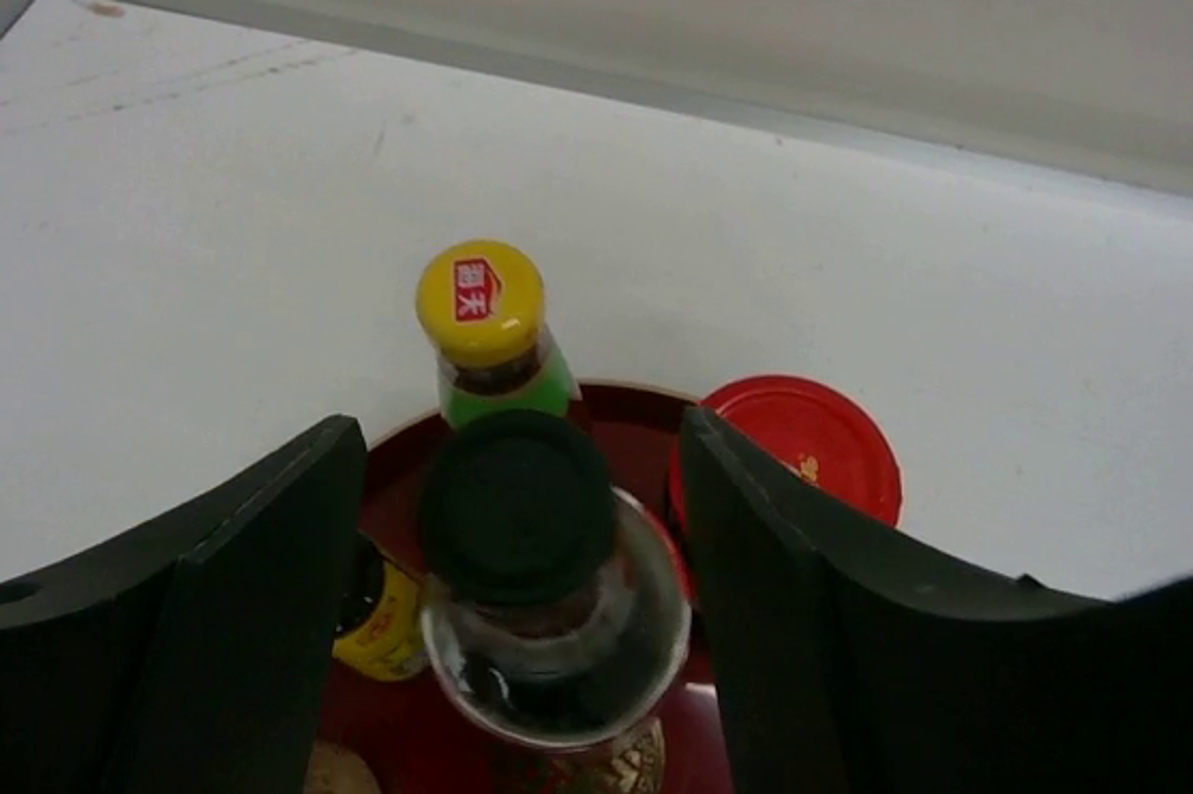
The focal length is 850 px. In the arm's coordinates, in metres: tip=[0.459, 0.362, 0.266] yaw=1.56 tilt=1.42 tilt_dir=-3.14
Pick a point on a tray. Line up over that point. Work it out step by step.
Tray: pixel (446, 775)
Spot straight below the gripper: (519, 431)
Error right in the picture ≈ -0.055 m
Error up in the picture ≈ -0.042 m
Picture right, in the arm's axes = (cos(yaw), sin(yaw)) = (cos(1.56), sin(1.56)) = (0.011, 1.000)
Picture up, in the arm's axes = (-sin(yaw), cos(yaw)) = (-1.000, 0.011)
Move = error right × picture right + error up × picture up = -0.055 × (0.011, 1.000) + (-0.042) × (-1.000, 0.011) = (0.041, -0.055) m
New position = tip + move = (0.459, 0.362) + (0.041, -0.055) = (0.500, 0.307) m
Length of the move = √(0.041² + (-0.055)²) = 0.069 m
Lined up before moving (within 0.02 m)? 0.069 ≥ 0.02, so no
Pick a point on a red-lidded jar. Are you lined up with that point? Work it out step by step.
Red-lidded jar: pixel (797, 420)
Spot straight below the gripper: (519, 431)
Error right in the picture ≈ 0.072 m
Error up in the picture ≈ 0.044 m
Picture right, in the arm's axes = (cos(yaw), sin(yaw)) = (cos(1.56), sin(1.56)) = (0.011, 1.000)
Picture up, in the arm's axes = (-sin(yaw), cos(yaw)) = (-1.000, 0.011)
Move = error right × picture right + error up × picture up = 0.072 × (0.011, 1.000) + 0.044 × (-1.000, 0.011) = (-0.043, 0.072) m
New position = tip + move = (0.459, 0.362) + (-0.043, 0.072) = (0.416, 0.434) m
Length of the move = √((-0.043)² + 0.072²) = 0.084 m
Lined up (within 0.02 m)? 0.084 ≥ 0.02, so no
